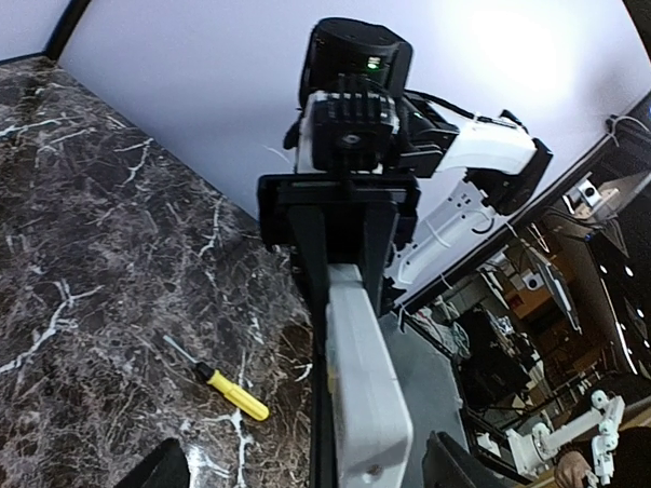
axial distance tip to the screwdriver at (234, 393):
232 mm
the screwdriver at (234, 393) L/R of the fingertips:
left
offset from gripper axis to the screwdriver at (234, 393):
left by 74 mm / down by 205 mm
